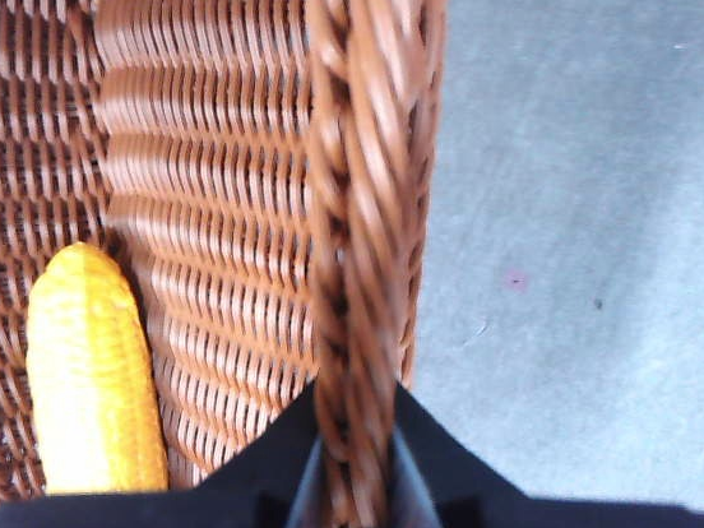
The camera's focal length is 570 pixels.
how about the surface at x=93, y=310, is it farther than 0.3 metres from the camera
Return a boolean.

false

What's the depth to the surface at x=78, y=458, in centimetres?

19.7 centimetres.

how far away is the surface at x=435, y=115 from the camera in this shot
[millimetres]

Roughly 98 millimetres.

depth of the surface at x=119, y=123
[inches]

Depth: 8.3 inches.

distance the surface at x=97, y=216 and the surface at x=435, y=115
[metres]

~0.170 metres

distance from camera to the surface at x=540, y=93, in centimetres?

About 25.7 centimetres.

